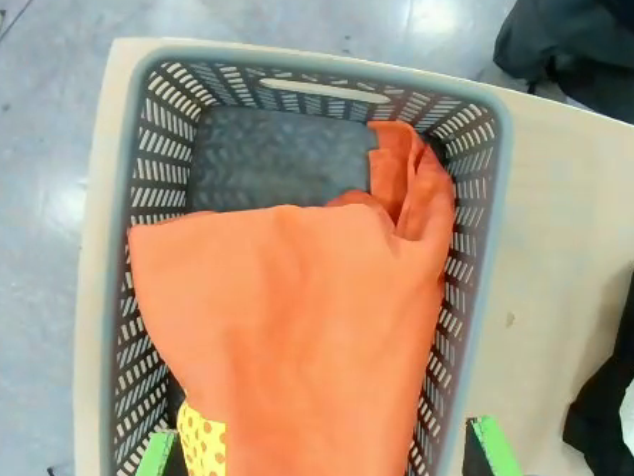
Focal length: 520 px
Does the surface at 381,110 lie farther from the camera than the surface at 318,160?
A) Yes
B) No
B) No
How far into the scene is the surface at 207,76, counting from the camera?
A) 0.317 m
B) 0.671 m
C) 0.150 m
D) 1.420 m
A) 0.317 m
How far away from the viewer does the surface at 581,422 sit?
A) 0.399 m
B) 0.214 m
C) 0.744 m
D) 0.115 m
A) 0.399 m
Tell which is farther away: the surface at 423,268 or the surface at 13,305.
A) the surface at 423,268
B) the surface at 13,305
B) the surface at 13,305
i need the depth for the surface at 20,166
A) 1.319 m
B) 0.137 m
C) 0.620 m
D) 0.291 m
A) 1.319 m
